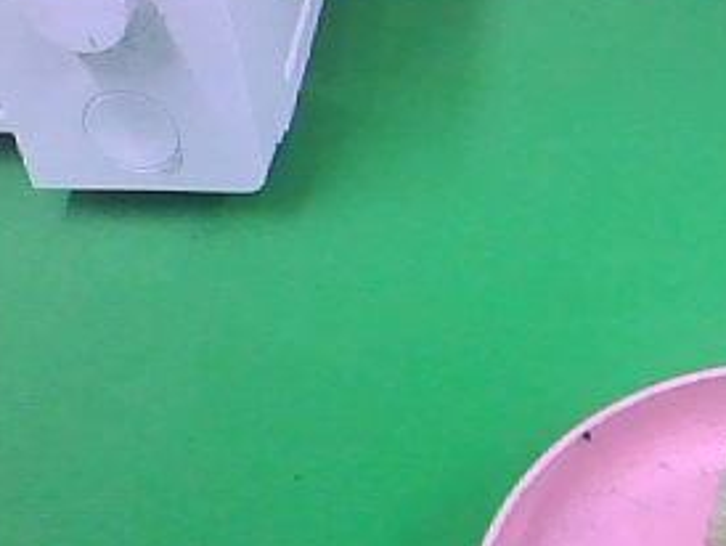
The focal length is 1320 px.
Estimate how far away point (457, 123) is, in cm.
55.8
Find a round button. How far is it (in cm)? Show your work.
Location: (131, 125)
Endpoints: (86, 131), (178, 131)
Apparent size = 178 - 86 = 92 px
Real size ≈ 3.4 cm
Depth = focal length × real size / apparent size = 1320 × 3.4 / 92 = 48.8 cm
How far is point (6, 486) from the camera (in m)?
0.44
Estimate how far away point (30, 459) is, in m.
0.45
